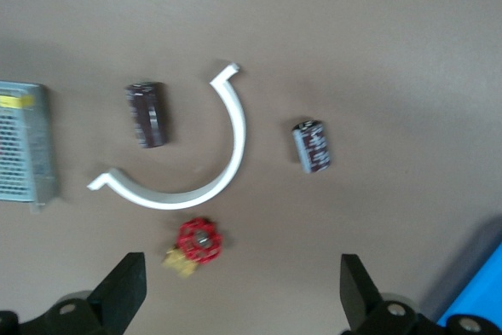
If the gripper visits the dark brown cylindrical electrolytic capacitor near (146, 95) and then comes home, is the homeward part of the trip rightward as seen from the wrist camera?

yes

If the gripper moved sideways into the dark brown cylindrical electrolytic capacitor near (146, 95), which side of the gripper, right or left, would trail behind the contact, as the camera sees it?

right

